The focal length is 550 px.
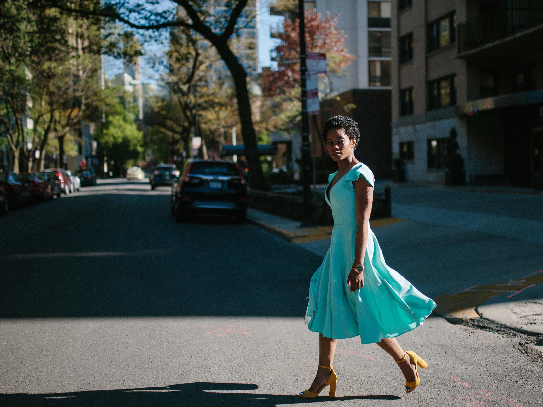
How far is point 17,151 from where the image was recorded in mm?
36518

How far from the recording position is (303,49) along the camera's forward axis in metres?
13.4

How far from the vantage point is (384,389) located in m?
3.80

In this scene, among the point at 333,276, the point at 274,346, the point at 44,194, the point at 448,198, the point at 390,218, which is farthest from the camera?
the point at 44,194

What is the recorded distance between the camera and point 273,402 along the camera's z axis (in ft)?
11.8

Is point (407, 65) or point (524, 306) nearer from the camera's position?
point (524, 306)

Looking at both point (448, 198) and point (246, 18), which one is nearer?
point (448, 198)

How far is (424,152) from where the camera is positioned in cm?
2859

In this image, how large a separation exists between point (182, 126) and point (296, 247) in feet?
158

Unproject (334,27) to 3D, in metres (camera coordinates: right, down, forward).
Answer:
(5.08, -14.18, 44.32)

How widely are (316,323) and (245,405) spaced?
0.70 metres

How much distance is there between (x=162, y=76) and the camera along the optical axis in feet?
140

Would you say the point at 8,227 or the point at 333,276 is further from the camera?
the point at 8,227

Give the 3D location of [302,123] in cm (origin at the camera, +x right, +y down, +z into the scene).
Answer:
(75, -196, 1348)

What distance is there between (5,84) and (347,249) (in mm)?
33161

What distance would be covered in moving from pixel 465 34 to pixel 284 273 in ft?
65.6

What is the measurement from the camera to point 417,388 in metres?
3.84

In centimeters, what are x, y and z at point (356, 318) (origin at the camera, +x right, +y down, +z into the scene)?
(55, 74, 356)

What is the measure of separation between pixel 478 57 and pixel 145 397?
78.2ft

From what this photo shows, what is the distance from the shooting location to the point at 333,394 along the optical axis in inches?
144

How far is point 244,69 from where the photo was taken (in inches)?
1610

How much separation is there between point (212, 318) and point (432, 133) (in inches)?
955

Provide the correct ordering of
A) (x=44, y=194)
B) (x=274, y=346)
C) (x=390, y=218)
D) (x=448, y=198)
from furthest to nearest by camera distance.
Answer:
(x=44, y=194)
(x=448, y=198)
(x=390, y=218)
(x=274, y=346)
